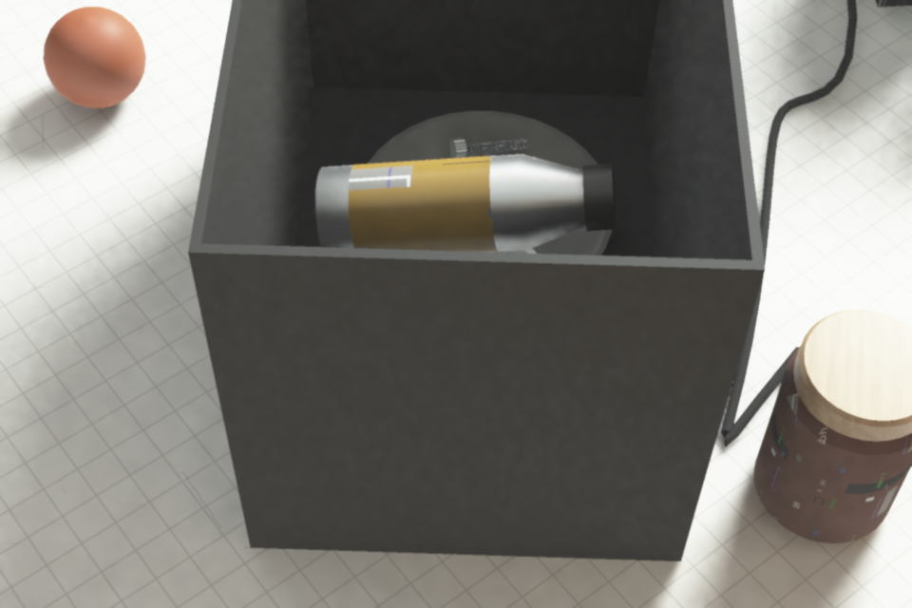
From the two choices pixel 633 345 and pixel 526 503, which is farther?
pixel 526 503

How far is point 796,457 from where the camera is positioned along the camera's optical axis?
25.95 inches

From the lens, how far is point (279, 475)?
0.64m

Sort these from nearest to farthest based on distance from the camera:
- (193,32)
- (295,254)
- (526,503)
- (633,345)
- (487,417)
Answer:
(295,254)
(633,345)
(487,417)
(526,503)
(193,32)

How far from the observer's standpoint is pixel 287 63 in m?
0.75

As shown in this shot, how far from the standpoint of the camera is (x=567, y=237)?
2.608ft

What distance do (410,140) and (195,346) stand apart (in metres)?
0.16

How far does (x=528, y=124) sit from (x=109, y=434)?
0.27m

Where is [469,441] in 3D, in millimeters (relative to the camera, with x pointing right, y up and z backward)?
(6, -56, -616)

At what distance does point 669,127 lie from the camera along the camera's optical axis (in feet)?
2.48

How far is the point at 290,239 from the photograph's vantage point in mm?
782

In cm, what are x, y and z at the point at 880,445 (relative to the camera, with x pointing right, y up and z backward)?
(17.8, -5.9, -63.2)

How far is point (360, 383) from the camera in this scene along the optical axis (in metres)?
0.58

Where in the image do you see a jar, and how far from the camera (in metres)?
[840,428], 0.628 metres

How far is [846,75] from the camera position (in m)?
0.89

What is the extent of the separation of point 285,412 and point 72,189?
28.6 centimetres

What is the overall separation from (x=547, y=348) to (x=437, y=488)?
0.379ft
